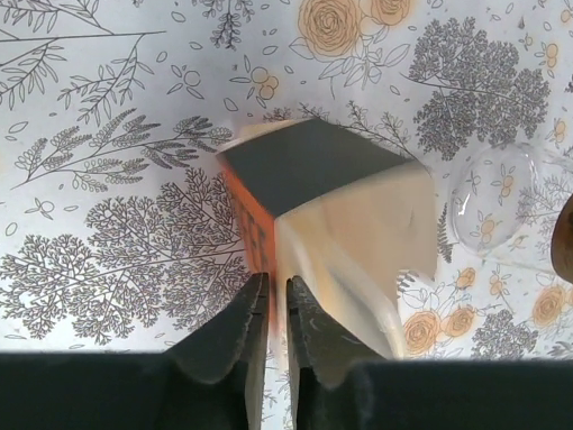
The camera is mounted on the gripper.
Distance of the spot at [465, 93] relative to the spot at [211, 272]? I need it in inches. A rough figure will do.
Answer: 8
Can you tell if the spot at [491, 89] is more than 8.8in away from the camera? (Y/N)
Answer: Y
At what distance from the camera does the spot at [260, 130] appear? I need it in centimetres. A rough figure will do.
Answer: 25
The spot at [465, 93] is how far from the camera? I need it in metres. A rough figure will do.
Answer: 0.30
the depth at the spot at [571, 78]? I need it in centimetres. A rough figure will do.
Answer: 33
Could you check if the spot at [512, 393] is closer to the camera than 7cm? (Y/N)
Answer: Y
